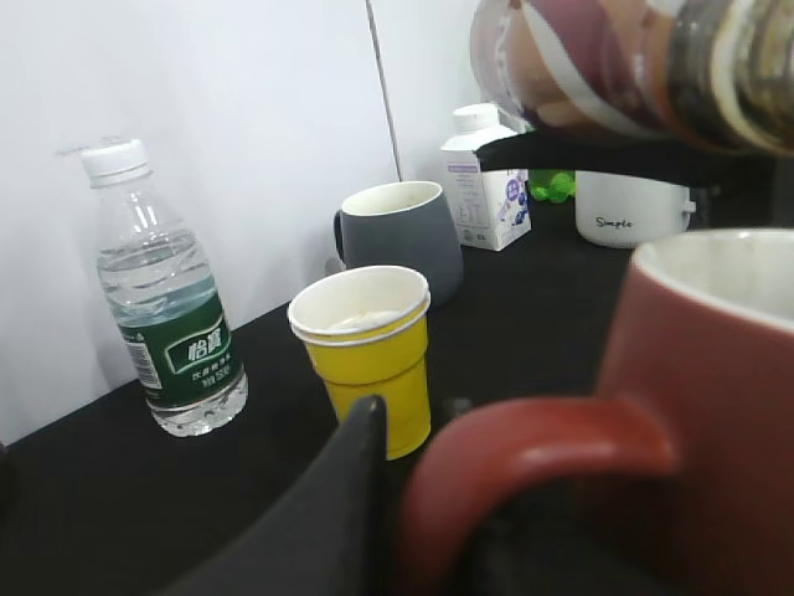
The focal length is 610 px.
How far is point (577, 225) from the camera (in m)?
0.54
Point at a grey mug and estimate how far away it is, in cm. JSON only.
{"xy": [392, 224], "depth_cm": 43.6}
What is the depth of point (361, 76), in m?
0.55
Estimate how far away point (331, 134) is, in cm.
53.5
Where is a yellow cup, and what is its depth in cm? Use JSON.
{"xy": [381, 360], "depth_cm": 28.9}
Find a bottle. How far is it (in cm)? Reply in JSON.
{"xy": [155, 276], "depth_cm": 33.6}
